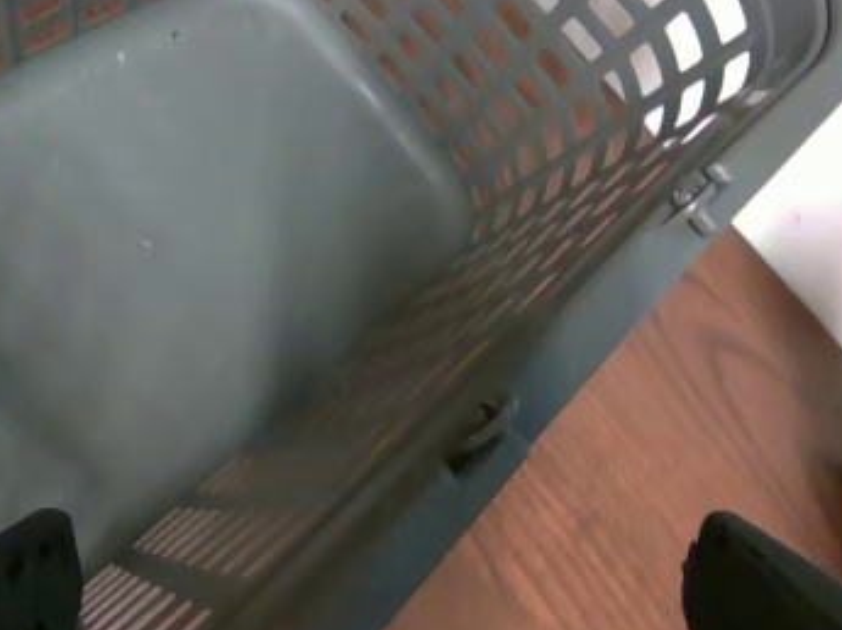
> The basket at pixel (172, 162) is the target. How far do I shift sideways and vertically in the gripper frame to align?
Left by 11.6 cm, down by 6.8 cm.
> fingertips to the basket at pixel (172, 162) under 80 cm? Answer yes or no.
Yes.
